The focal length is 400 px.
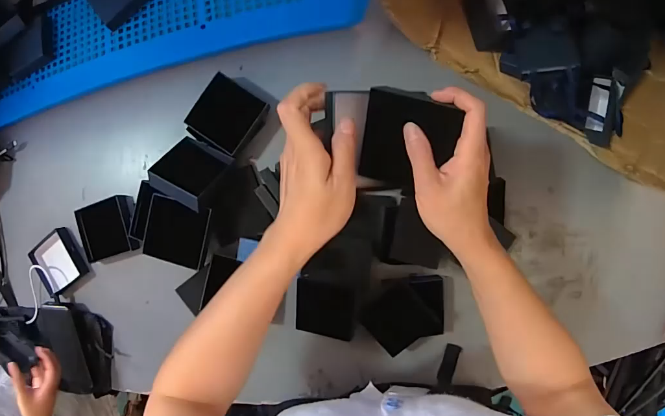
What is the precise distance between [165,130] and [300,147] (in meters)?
0.345

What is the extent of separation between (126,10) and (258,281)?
478 millimetres

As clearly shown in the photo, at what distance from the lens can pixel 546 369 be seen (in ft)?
1.056

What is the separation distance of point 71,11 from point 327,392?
0.788m

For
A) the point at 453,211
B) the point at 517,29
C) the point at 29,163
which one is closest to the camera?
the point at 453,211

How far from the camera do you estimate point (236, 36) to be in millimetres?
543

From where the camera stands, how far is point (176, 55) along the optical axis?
54.1cm

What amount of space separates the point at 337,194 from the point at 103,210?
1.382 ft

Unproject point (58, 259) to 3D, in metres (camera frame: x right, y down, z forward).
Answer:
(-0.457, 0.092, 0.554)

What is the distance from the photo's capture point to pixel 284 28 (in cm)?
54.3

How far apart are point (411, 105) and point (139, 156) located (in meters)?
0.436

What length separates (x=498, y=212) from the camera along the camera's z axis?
566 mm

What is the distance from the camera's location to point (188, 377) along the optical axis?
31.9cm

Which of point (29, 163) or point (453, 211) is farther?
point (29, 163)

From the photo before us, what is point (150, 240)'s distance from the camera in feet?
1.751

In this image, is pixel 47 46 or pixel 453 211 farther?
pixel 47 46

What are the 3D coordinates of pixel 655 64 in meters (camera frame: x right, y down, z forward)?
(0.662, -0.284, 0.584)

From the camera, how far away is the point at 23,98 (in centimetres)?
52.6

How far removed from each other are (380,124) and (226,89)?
10.71 inches

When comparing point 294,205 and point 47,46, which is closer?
point 294,205

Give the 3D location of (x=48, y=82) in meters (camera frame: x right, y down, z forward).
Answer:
(-0.480, -0.204, 0.528)

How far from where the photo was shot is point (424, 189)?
0.313 meters

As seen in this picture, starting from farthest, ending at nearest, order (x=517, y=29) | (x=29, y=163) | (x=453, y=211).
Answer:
1. (x=29, y=163)
2. (x=517, y=29)
3. (x=453, y=211)
